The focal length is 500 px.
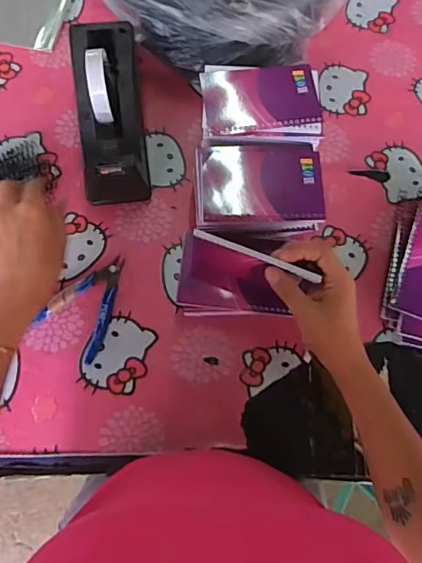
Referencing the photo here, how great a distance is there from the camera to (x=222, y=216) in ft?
1.75

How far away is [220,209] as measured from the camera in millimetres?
536

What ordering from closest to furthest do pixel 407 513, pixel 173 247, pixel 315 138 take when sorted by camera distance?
pixel 407 513
pixel 315 138
pixel 173 247

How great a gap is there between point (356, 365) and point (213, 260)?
0.625ft

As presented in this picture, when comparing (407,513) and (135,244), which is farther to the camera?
(135,244)

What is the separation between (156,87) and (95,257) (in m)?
0.25

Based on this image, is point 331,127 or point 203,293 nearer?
point 203,293

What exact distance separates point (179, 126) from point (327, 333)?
0.34 m

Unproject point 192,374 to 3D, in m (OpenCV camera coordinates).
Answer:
(-0.021, 0.105, 0.590)

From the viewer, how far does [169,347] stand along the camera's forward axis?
593 millimetres

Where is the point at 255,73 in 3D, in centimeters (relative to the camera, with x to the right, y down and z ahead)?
(5.2, -24.2, 56.0)

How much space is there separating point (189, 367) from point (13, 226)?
24.8 cm

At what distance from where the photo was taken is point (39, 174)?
0.63 metres

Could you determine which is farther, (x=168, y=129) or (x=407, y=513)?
(x=168, y=129)

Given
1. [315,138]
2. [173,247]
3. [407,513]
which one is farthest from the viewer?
[173,247]

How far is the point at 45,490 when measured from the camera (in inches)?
57.58

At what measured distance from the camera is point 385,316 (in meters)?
0.59

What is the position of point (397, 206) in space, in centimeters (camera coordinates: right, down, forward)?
(24.3, -9.7, 63.6)

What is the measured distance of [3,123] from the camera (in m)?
0.65

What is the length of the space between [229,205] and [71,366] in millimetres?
256

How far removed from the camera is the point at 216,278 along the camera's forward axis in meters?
0.57

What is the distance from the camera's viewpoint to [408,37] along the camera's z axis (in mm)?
703

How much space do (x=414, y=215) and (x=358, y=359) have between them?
23.9cm
